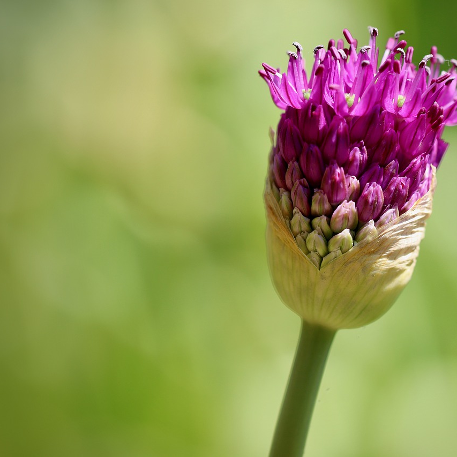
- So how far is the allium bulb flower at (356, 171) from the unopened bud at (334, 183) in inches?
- 0.2 in
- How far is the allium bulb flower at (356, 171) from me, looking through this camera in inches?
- 5.5 in
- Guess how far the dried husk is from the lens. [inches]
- 5.7 in
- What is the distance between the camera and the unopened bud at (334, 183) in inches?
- 5.5 in
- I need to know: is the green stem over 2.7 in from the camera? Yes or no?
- yes
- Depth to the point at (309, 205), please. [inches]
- 5.6 in
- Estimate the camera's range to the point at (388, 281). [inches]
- 5.9 in
